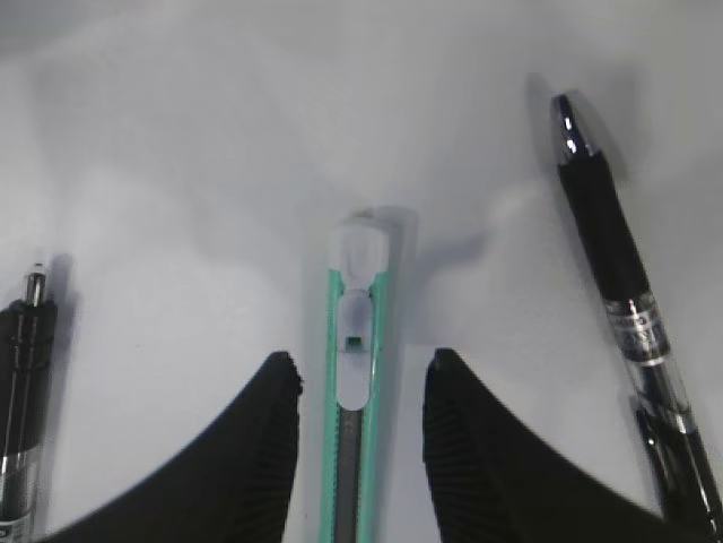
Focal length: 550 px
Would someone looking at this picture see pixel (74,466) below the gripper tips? yes
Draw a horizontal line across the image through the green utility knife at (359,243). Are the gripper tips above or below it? below
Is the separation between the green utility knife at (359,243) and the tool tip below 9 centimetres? yes
